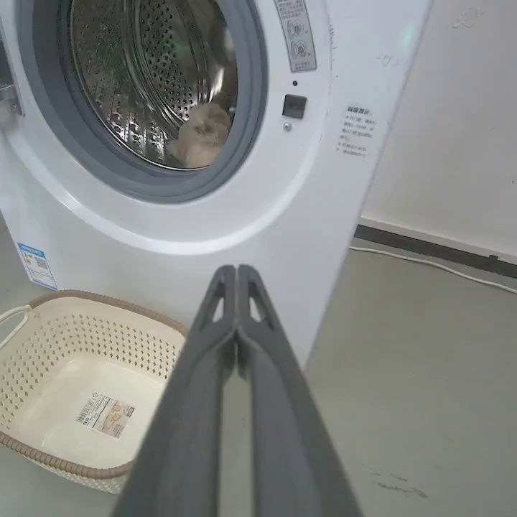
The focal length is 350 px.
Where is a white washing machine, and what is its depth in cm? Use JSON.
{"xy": [148, 196], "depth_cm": 52.2}
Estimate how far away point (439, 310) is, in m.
0.81
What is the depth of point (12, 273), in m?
0.83
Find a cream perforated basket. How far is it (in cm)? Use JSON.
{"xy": [59, 393], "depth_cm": 60.5}
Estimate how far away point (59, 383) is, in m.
0.62
